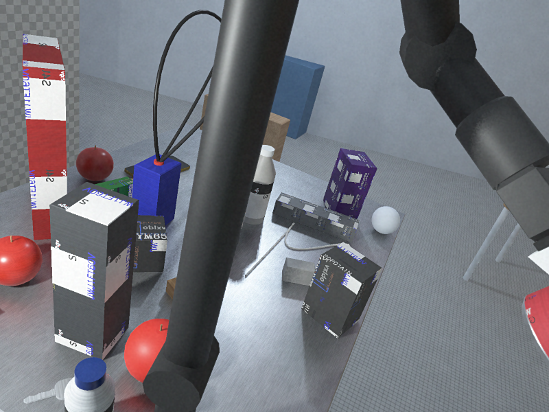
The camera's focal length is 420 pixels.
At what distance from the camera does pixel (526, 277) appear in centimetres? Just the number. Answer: 232.3
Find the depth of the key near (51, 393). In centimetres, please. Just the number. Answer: 50.8
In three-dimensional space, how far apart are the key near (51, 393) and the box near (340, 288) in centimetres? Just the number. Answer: 41.5
